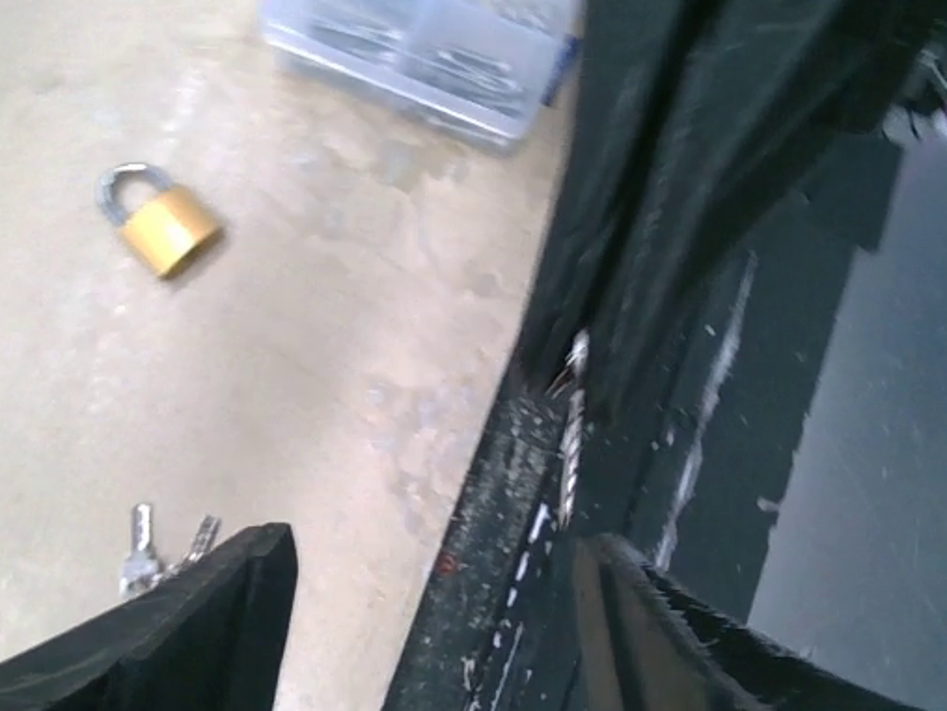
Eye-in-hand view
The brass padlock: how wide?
0.036 m

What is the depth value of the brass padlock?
0.368 m

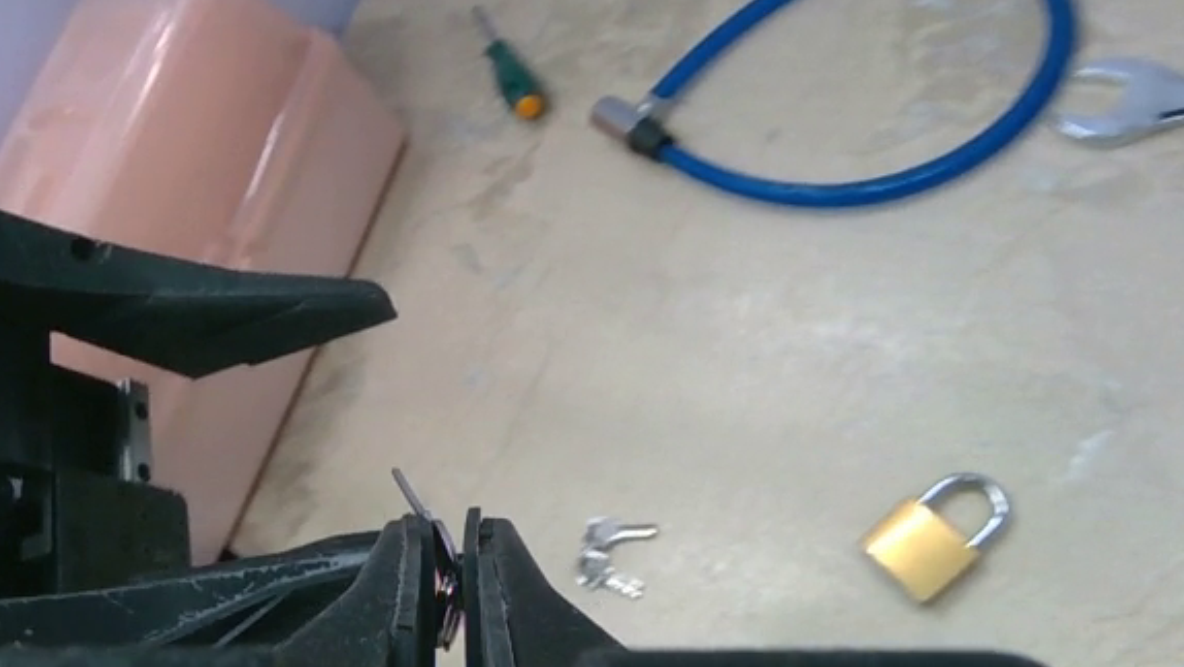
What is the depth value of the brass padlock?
0.379 m

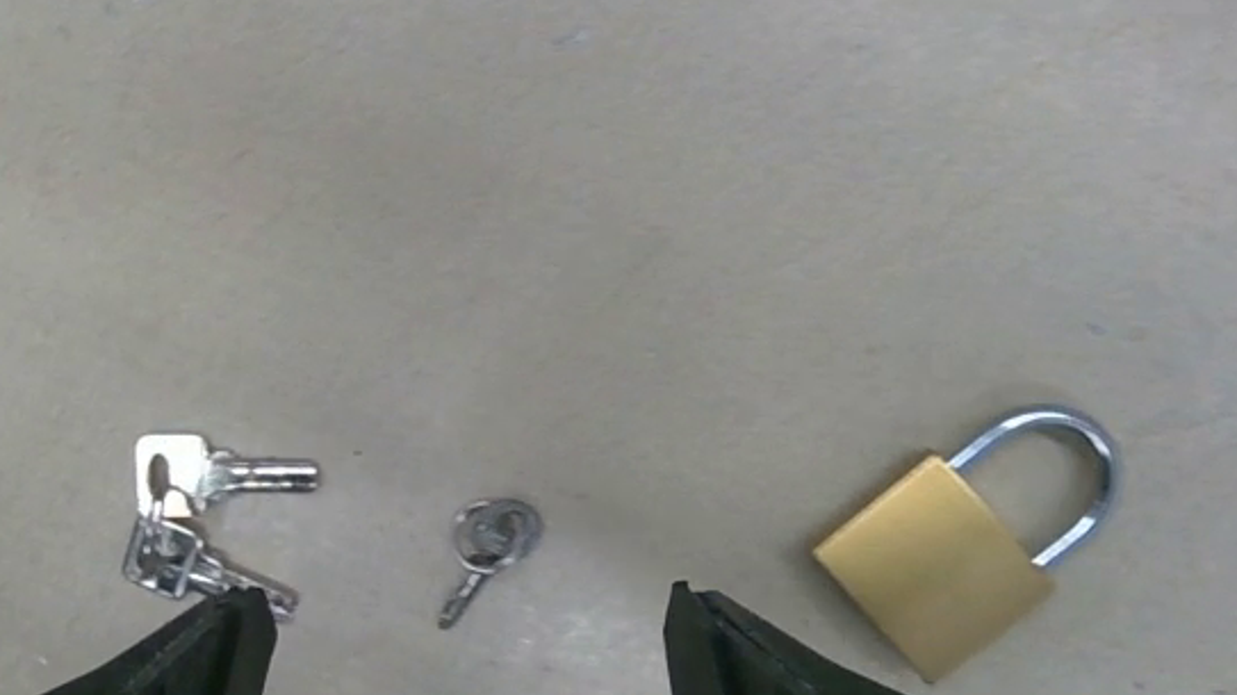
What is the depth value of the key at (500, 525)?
0.214 m

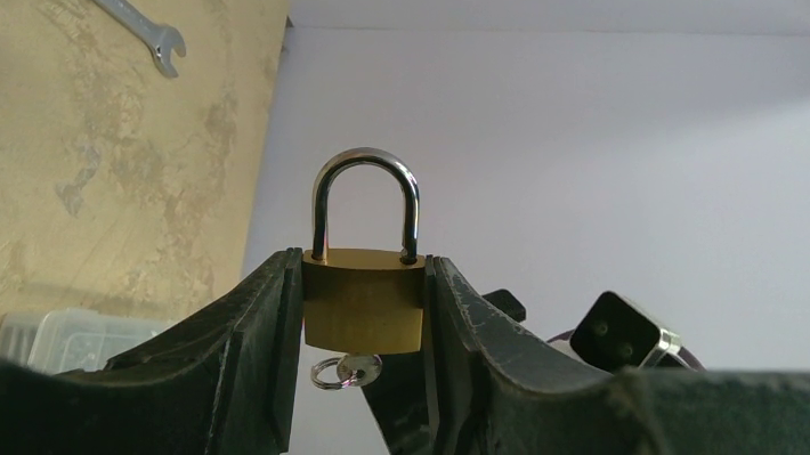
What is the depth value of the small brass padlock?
0.138 m

